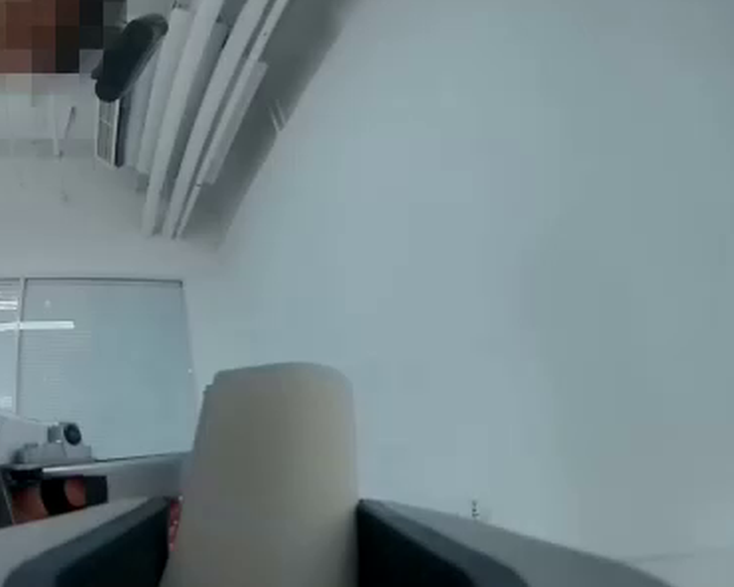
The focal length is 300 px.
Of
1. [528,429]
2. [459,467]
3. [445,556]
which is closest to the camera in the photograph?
[445,556]

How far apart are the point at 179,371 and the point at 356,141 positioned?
150.8cm

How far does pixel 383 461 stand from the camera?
87.6cm

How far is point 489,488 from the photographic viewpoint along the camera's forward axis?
2.134 feet

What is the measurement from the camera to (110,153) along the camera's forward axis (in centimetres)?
125.3

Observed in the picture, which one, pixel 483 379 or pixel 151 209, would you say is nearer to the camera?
pixel 483 379

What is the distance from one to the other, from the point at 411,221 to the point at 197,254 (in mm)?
1640

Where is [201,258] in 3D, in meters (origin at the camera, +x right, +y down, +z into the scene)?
(-1.136, -0.285, 1.915)

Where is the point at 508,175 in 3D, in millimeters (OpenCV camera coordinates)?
(343, -285, 727)

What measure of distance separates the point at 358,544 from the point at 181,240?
88.57 inches

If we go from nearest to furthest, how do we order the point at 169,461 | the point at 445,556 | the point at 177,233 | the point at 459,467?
1. the point at 445,556
2. the point at 169,461
3. the point at 459,467
4. the point at 177,233

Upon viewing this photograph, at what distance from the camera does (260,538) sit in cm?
6.9

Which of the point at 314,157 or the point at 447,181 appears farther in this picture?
the point at 314,157

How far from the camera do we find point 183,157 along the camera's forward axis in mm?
1441

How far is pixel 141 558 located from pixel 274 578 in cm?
4.3

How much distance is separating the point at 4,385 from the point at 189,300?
122.1cm

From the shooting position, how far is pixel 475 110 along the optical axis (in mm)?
786

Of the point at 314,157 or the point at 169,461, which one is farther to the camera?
the point at 314,157

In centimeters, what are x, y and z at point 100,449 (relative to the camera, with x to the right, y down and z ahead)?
(-134.0, 76.2, 99.3)

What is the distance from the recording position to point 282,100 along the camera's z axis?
1.490 metres

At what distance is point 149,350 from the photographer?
141.9cm

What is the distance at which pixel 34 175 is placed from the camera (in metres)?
1.270

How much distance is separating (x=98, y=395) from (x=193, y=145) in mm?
1458
